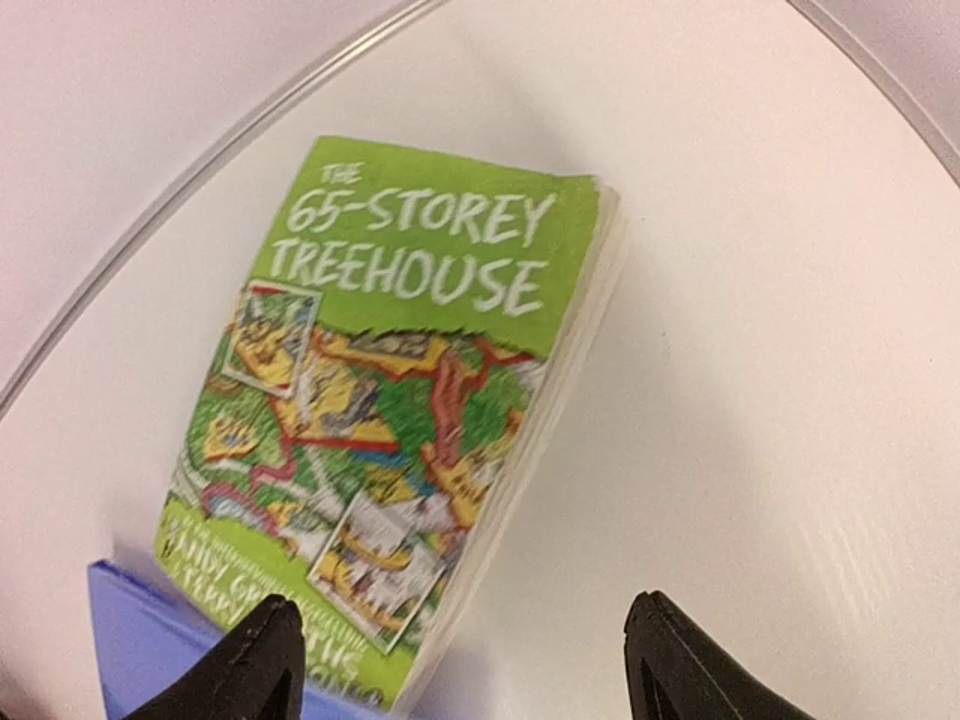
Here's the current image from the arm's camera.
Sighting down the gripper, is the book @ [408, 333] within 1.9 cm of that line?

No.

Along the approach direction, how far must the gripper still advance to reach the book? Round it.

8 cm.

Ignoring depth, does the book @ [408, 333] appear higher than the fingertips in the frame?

Yes.

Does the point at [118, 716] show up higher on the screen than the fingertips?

No.

